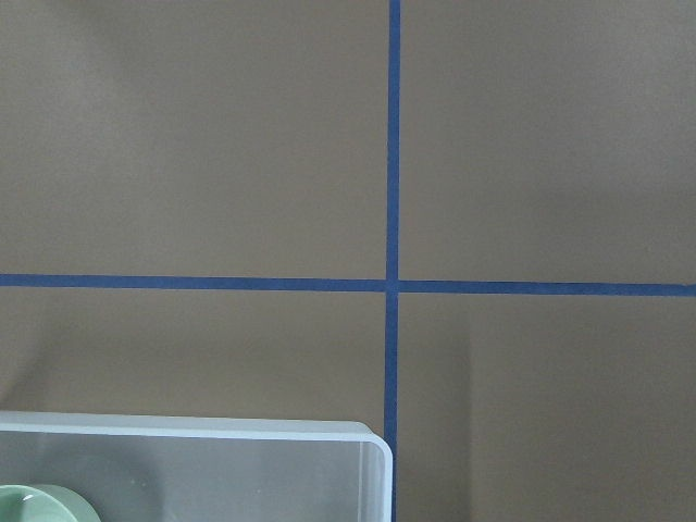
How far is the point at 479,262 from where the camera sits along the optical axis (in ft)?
1.34

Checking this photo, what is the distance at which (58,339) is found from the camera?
404mm

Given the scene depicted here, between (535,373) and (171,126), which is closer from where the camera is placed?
(535,373)

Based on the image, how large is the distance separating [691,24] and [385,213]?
1.040 ft

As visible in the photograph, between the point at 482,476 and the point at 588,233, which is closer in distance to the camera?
the point at 482,476

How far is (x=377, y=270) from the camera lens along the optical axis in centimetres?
40.9

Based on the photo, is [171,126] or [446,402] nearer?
[446,402]

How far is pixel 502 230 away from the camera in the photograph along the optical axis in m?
0.41

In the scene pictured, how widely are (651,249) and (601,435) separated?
6.05 inches

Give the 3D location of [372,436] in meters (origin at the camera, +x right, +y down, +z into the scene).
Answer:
(0.014, 0.100, 0.292)

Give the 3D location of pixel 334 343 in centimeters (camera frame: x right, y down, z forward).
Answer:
(-1.1, 6.3, 40.1)

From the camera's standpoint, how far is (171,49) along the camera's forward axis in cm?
43.9

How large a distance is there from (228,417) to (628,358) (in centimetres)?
31.6

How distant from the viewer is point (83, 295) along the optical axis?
40.9 cm

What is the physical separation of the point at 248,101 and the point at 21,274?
0.23 metres

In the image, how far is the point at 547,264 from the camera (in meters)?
0.41

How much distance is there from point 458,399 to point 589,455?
0.353 feet

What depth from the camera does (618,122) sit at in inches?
16.71

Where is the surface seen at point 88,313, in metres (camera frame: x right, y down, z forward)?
(-0.209, 0.040, 0.407)

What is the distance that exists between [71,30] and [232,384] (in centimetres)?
34.0

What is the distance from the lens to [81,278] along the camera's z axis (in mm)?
411
